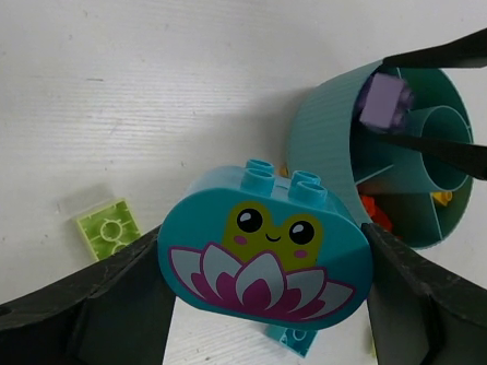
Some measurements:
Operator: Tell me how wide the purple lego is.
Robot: 3.3 centimetres
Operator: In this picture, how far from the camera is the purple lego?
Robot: 27.6 centimetres
